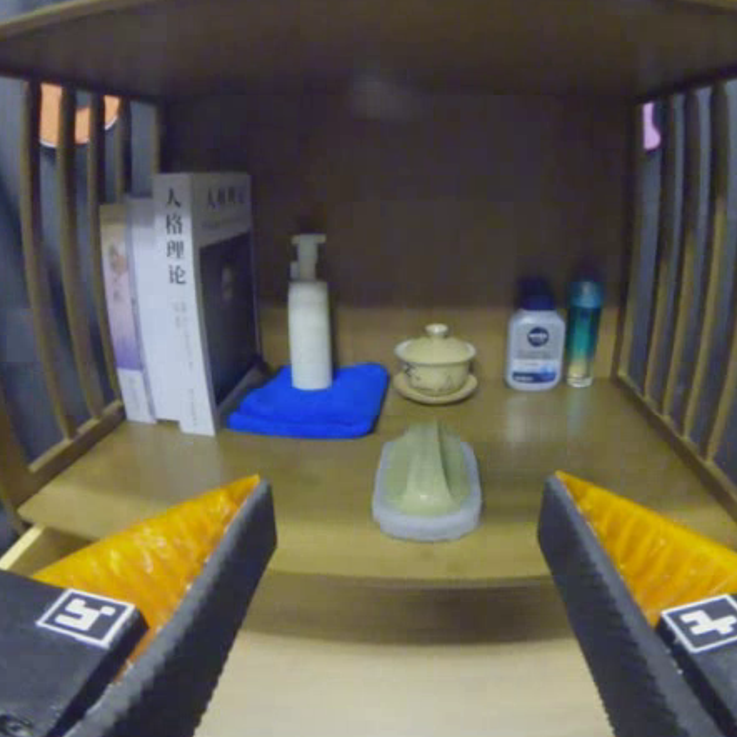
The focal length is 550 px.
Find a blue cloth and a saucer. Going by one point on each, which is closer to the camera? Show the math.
Blue cloth: at (292, 412), depth ≈ 49.3 cm
Saucer: at (432, 399), depth ≈ 54.8 cm
Comparison: 49.3 < 54.8
Answer: blue cloth
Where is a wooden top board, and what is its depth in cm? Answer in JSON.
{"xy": [469, 24], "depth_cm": 29.9}
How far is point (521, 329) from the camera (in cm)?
57.6
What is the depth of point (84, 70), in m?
0.34
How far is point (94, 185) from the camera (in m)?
0.42
